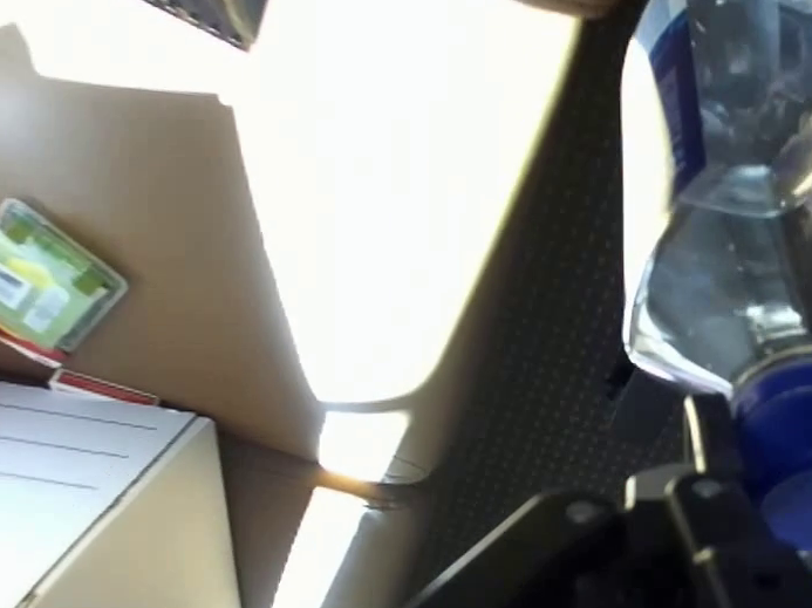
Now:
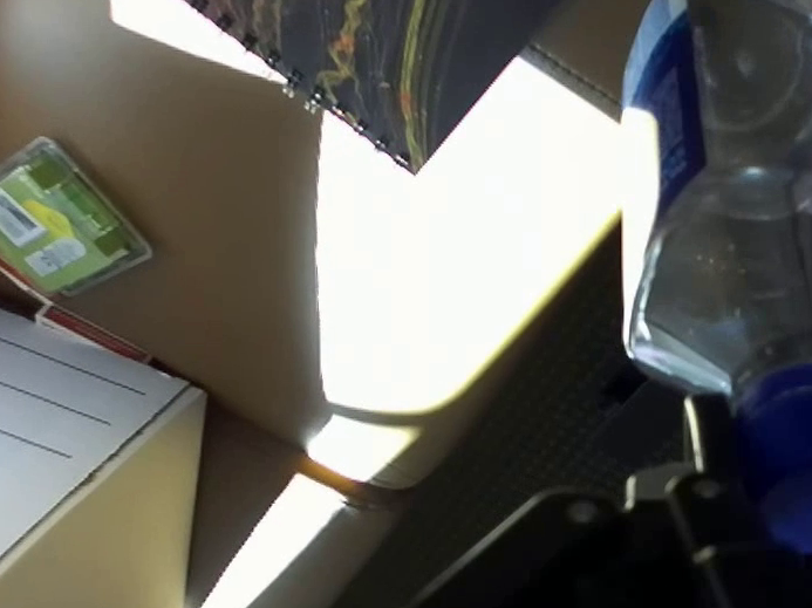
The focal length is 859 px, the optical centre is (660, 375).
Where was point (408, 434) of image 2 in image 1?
[404, 418]
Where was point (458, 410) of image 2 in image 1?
[446, 381]
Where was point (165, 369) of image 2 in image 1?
[173, 406]
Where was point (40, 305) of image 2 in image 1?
[52, 371]
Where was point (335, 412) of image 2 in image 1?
[329, 410]
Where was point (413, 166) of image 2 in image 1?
[251, 46]
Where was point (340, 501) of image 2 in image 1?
[362, 506]
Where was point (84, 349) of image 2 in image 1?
[98, 403]
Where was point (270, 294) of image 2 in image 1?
[240, 302]
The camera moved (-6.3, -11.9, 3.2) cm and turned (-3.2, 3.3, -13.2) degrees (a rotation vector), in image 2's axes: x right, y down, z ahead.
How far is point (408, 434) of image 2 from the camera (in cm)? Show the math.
In image 1: (404, 418)
Lens distortion: small
With the camera's turn undone = (404, 418) rotated by (3.2, -3.3, 13.2) degrees = (352, 304)
Shift in y = 304 - 434 = -130 px
Pixels from centre = 304 - 375 = -71 px
Depth = (focal length · move down - pixels from centre · move ahead) / shift = (859 · (-11.9) - (-71) · 3.2) / (-130) = (-10222.1 - (-227.2)) / (-130) = -9994.9 / (-130) = 76.9 cm
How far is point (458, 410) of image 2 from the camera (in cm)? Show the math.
In image 1: (446, 381)
Lens distortion: small
With the camera's turn undone = (446, 381) rotated by (3.2, -3.3, 13.2) degrees = (402, 277)
Shift in y = 277 - 410 = -133 px
Pixels from centre = 277 - 375 = -98 px
Depth = (focal length · move down - pixels from centre · move ahead) / shift = (859 · (-11.9) - (-98) · 3.2) / (-133) = (-10222.1 - (-313.6)) / (-133) = -9908.5 / (-133) = 74.5 cm
